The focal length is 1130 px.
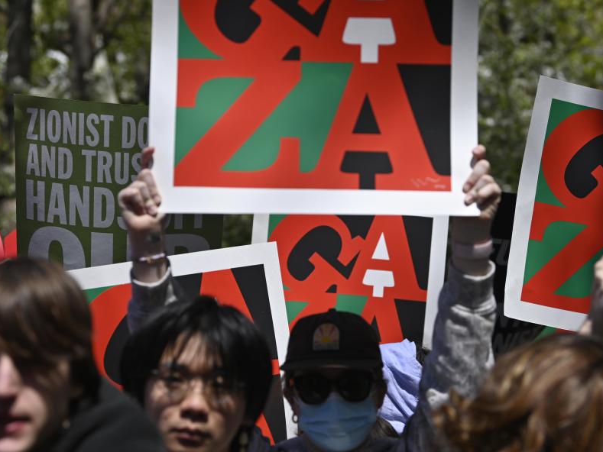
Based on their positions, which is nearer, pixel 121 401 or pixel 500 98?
pixel 121 401

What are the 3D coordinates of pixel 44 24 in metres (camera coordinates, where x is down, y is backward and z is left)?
(-3.28, -18.60, 4.18)

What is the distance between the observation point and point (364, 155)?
2893 mm

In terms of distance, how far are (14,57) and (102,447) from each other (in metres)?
12.1

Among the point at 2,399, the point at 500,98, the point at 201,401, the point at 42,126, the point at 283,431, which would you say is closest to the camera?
the point at 2,399

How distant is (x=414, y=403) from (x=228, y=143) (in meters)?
1.71

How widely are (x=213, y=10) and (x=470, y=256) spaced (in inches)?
35.6

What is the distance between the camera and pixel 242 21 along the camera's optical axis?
291cm

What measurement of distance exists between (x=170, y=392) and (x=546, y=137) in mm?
2038

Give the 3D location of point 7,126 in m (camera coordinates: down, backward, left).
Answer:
(-1.17, -13.43, 3.45)

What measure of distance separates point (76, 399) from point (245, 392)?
58 centimetres

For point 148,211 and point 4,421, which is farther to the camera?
point 148,211

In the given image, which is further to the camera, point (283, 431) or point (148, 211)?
point (283, 431)

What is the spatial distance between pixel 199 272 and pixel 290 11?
1.24 m

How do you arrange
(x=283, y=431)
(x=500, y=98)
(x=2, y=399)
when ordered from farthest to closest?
(x=500, y=98), (x=283, y=431), (x=2, y=399)

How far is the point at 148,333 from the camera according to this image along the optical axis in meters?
2.63

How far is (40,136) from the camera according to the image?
469 centimetres

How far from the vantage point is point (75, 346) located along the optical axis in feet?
6.96

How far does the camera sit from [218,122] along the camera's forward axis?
2.88 m

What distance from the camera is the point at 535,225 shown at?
13.2 ft

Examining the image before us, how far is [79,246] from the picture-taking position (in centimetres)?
451

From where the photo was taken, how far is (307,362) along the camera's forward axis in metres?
2.97

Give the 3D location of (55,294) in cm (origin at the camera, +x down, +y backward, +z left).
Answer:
(13, -212, 46)
